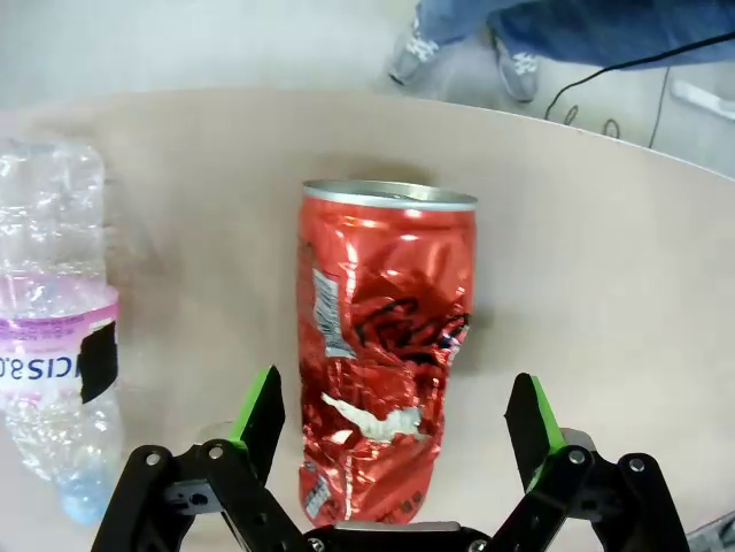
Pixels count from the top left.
**Question:** Is the spot at (211, 304) in front of the spot at (333, 202), as seen from the camera? Return a boolean.
**Answer:** false

**Question:** Is the spot at (662, 248) in front of the spot at (83, 200), as seen from the camera? Return a boolean.
**Answer:** false

**Question:** Is the spot at (217, 407) in front of the red can at (386, 344), as seen from the camera? Return a boolean.
**Answer:** false

